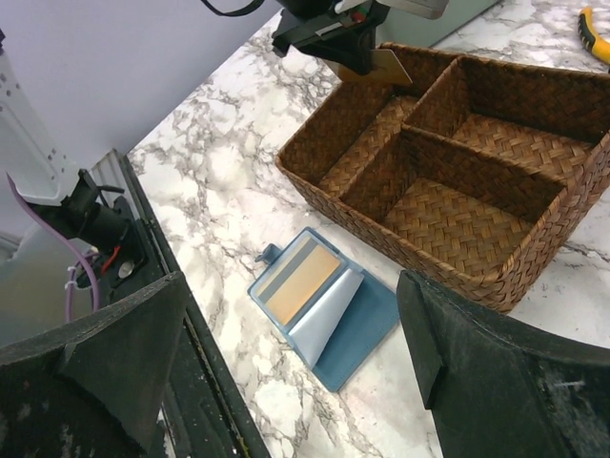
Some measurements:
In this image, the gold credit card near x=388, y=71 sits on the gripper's right.
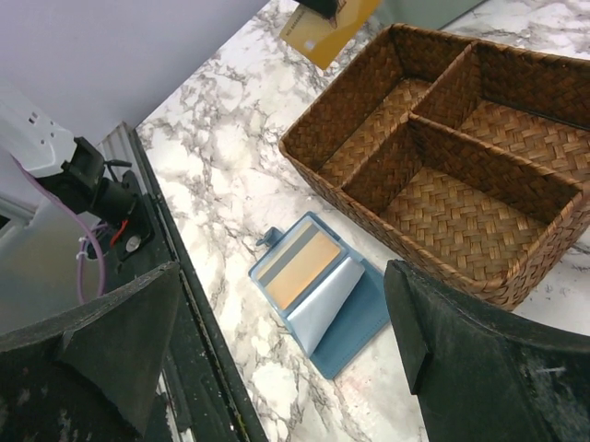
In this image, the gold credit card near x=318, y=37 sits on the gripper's right.
